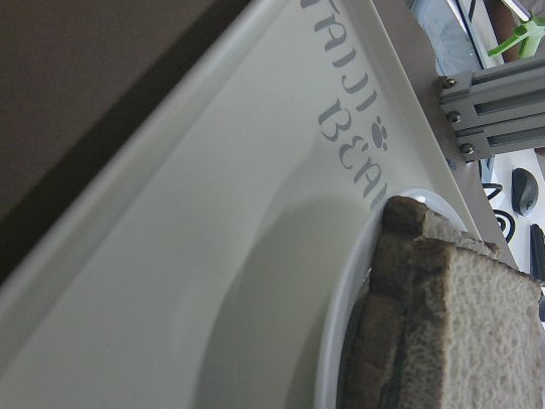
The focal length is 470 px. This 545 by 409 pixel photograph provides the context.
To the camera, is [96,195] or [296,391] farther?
[296,391]

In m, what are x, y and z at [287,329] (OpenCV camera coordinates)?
(0.006, 0.049, 0.185)

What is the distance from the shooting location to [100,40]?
13.5 centimetres

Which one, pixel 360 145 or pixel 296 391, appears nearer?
pixel 296 391

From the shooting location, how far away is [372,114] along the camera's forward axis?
0.261m

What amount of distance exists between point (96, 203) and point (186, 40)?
2.72 inches

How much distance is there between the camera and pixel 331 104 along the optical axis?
22.8 centimetres

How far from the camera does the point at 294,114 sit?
204mm

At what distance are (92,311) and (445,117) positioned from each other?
0.981ft

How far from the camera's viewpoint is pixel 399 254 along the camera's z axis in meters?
0.181

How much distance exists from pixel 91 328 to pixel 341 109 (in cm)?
16.0

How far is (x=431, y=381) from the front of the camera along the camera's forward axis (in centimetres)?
15.7

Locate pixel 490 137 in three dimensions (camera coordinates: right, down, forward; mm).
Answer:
(165, -51, 353)

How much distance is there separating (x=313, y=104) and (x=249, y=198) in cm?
6.5

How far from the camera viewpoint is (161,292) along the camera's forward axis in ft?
0.468

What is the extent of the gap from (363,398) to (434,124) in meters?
0.220

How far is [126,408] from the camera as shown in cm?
12.9

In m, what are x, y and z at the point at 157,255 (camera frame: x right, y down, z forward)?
(-0.035, 0.015, 0.143)

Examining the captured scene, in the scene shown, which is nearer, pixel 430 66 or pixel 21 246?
pixel 21 246

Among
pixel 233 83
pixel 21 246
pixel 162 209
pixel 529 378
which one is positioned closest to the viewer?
pixel 21 246

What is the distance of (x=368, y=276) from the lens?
186mm

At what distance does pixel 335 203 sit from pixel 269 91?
6.3cm

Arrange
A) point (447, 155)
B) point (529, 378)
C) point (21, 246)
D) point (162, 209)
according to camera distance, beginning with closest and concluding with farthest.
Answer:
1. point (21, 246)
2. point (162, 209)
3. point (529, 378)
4. point (447, 155)
